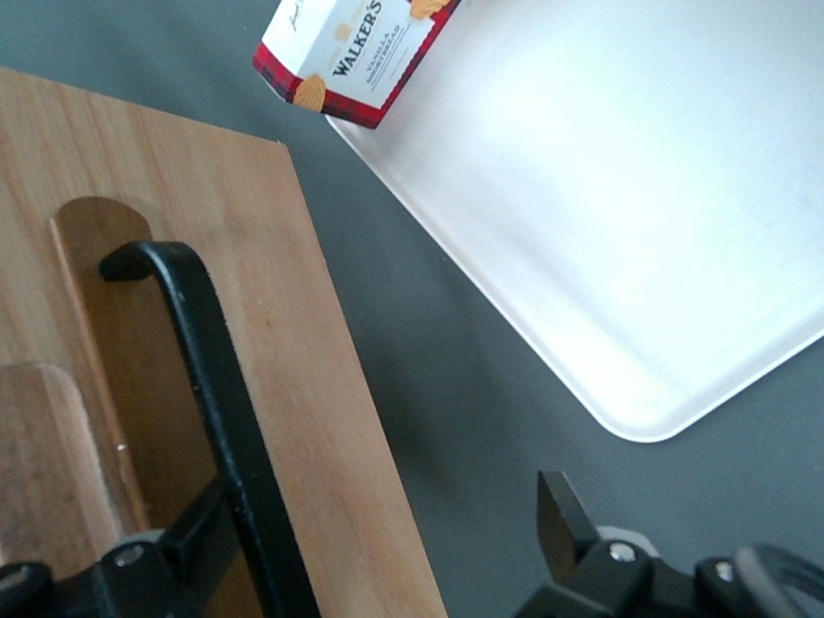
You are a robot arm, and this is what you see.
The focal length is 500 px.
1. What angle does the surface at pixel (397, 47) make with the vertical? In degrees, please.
1°
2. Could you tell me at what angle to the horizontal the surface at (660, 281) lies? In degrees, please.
0°
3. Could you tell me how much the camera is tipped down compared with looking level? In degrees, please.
59°
